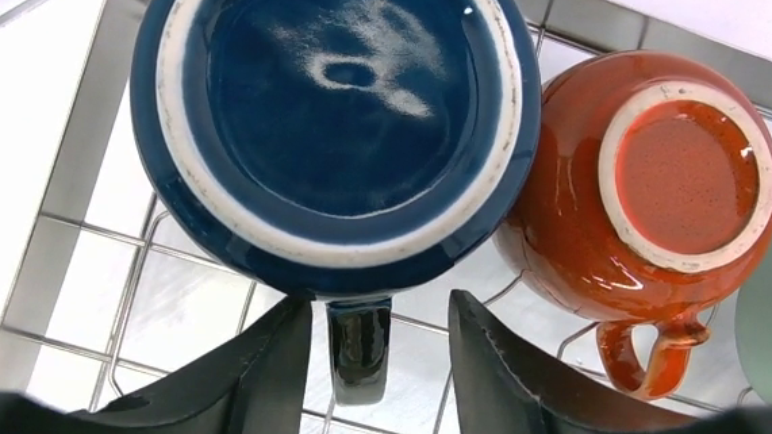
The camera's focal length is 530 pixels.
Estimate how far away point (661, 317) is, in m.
0.142
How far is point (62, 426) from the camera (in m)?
0.042
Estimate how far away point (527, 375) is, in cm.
8.6
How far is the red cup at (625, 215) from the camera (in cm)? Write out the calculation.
True size ≈ 7.6 cm
Endpoints: (564, 308), (719, 74)
Size in pixels = √((719 − 564)² + (308 − 74)²) = 281 px
Distance = focal length × true size / size in pixels = 530 × 7.6 / 281 = 14.3 cm
